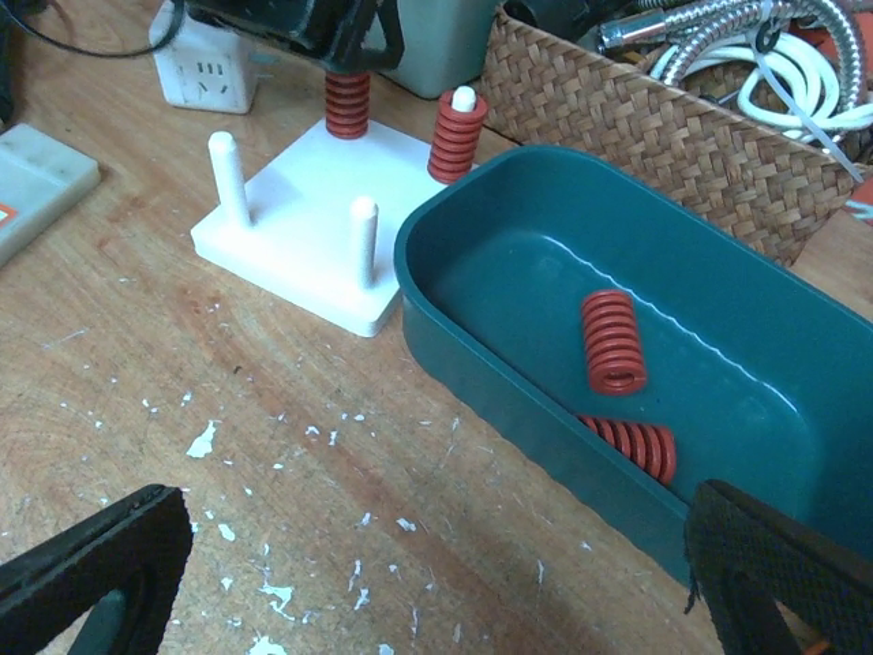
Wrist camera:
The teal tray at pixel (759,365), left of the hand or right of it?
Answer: right
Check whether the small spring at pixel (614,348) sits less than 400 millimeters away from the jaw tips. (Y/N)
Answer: Y
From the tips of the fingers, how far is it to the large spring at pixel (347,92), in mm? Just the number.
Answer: 310
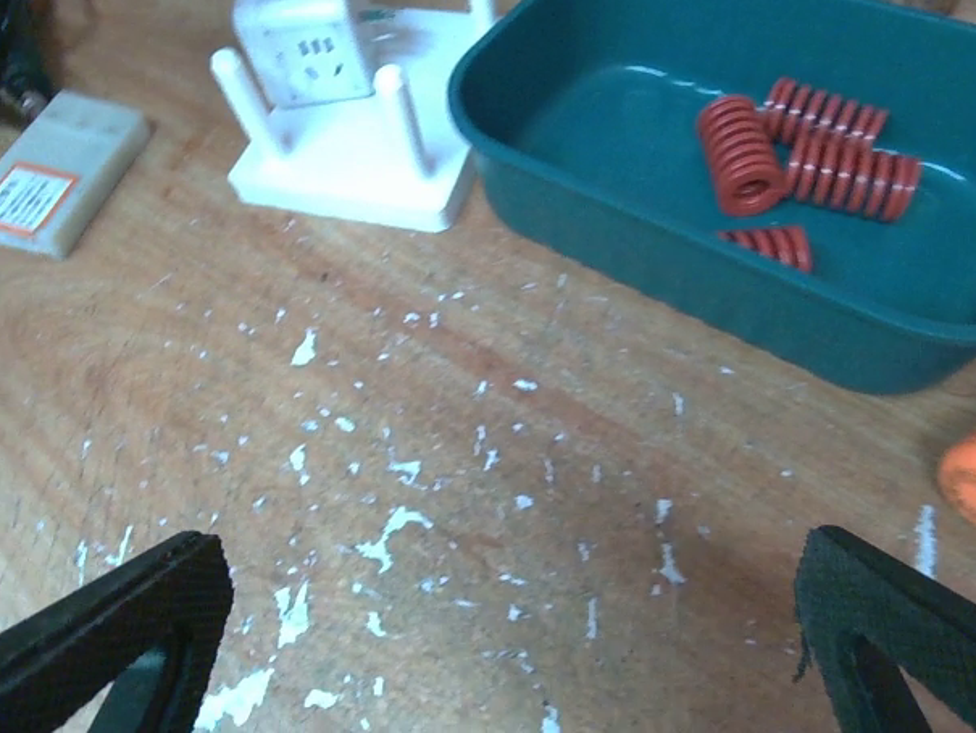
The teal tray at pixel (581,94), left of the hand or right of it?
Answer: right
